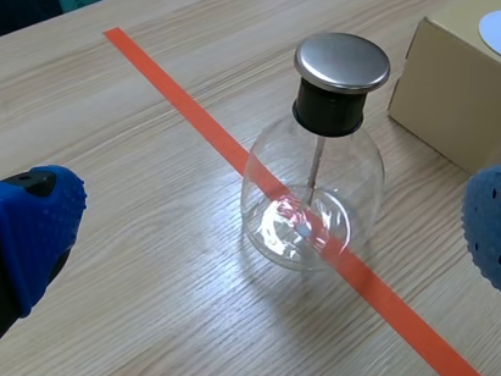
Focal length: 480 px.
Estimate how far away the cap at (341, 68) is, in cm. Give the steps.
Real size ≈ 5.5 cm
Edge pixels: (339, 135), (343, 33)
Apparent size = √((343 − 339)² + (135 − 33)²) = 102 px
Depth = focal length × real size ÷ apparent size = 480 × 5.5 ÷ 102 = 25.9 cm
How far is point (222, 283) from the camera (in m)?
0.331
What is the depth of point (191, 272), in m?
0.336
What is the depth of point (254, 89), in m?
0.460
